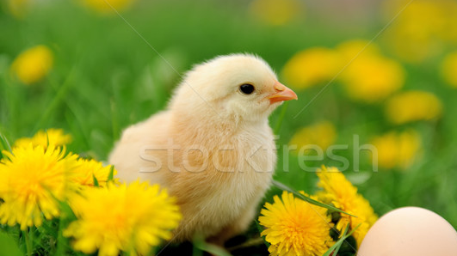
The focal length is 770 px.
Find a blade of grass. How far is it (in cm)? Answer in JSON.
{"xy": [309, 198], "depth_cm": 30.3}
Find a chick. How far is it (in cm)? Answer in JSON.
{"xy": [209, 145], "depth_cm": 29.9}
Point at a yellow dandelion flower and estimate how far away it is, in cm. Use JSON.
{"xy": [121, 219], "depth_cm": 25.8}
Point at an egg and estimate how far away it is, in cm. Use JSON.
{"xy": [417, 252], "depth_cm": 28.2}
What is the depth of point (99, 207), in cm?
25.9
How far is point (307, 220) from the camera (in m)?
0.300
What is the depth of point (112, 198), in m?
0.262
